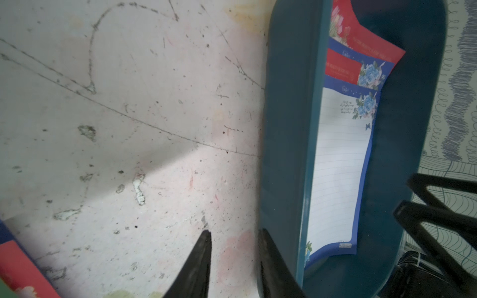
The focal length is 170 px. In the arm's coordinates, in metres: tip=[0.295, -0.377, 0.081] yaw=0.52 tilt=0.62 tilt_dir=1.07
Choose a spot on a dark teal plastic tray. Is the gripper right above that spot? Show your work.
Dark teal plastic tray: pixel (410, 23)
Spot straight below the gripper: (198, 195)
Offset right in the picture ≈ 0.259 m
Offset up in the picture ≈ 0.171 m
Picture right, in the arm's axes = (cos(yaw), sin(yaw)) = (cos(0.52), sin(0.52)) = (0.868, 0.497)
Picture up, in the arm's axes = (-sin(yaw), cos(yaw)) = (-0.497, 0.868)
Move = offset right × picture right + offset up × picture up = 0.259 × (0.868, 0.497) + 0.171 × (-0.497, 0.868) = (0.140, 0.277) m
Target = tip + move = (0.295, -0.377) + (0.140, 0.277) = (0.435, -0.100) m
Length of the move = √(0.140² + 0.277²) = 0.310 m
Lined up (within 0.02 m)? 0.310 ≥ 0.02, so no
